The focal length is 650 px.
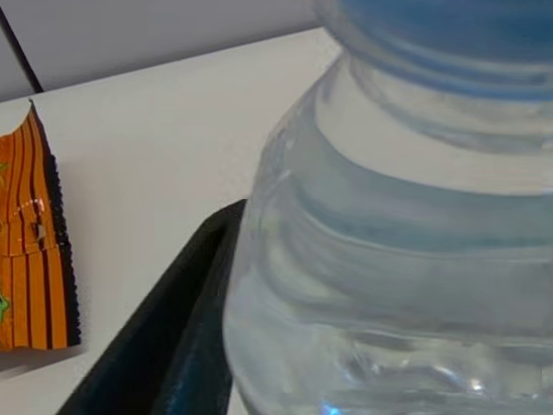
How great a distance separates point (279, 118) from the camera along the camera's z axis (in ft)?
1.02

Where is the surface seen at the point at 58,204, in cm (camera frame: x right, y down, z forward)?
(-7.8, 0.0, 26.3)

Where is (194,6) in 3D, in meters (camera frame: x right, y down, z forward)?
(-0.039, -0.101, 0.353)

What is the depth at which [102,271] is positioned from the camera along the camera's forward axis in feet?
0.85

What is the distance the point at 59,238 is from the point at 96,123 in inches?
3.67

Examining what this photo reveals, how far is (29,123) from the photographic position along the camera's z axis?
29.2 cm

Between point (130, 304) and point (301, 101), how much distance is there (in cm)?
12.2

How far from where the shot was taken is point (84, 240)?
275 millimetres

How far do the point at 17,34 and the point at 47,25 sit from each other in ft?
0.05

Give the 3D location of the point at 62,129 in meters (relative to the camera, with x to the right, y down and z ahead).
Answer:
(-0.096, -0.035, 0.332)

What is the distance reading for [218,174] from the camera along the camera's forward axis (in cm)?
29.2

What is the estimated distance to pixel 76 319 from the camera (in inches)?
9.29

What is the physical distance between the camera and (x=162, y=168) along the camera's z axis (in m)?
0.30

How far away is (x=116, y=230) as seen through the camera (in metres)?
0.28

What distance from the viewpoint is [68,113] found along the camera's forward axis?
0.34 meters

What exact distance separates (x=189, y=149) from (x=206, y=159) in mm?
11
